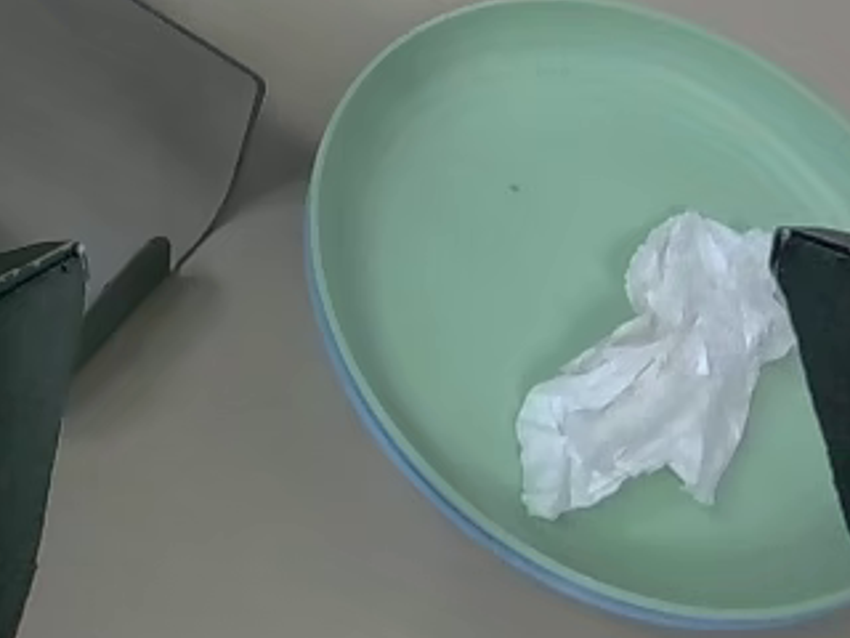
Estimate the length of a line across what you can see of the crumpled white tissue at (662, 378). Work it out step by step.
Physical size ≈ 4.4 cm
Edges: (596, 343), (746, 423)
Apparent size = √((746 − 596)² + (423 − 343)²) = 170 px
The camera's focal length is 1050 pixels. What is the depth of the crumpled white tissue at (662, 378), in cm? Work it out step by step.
Distance = focal length × physical size / apparent size = 1050 × 4.4 / 170 = 27.2 cm
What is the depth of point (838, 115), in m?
0.345
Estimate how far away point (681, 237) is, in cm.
31.2
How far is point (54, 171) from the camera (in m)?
0.295
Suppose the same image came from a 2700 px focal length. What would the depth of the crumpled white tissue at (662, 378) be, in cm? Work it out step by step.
Distance = focal length × physical size / apparent size = 2700 × 4.4 / 170 = 69.9 cm
